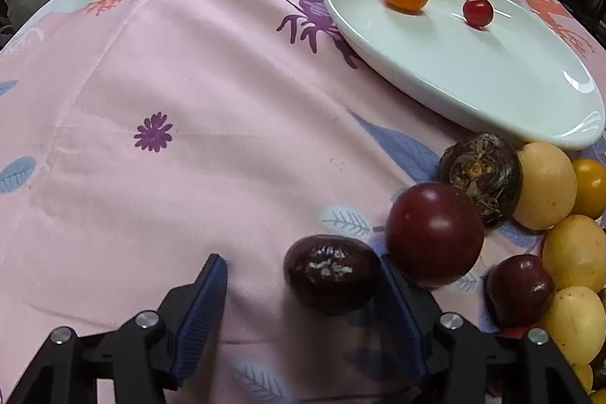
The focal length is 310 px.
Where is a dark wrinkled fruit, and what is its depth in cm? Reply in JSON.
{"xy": [331, 270], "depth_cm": 9.8}
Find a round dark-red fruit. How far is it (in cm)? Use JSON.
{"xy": [434, 231], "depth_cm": 9.8}
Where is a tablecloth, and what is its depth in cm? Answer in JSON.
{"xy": [178, 70], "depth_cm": 19.2}
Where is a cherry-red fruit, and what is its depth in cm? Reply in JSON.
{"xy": [478, 10], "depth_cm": 22.7}
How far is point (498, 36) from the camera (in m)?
0.238
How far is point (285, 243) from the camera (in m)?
0.129
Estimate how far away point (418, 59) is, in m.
0.199
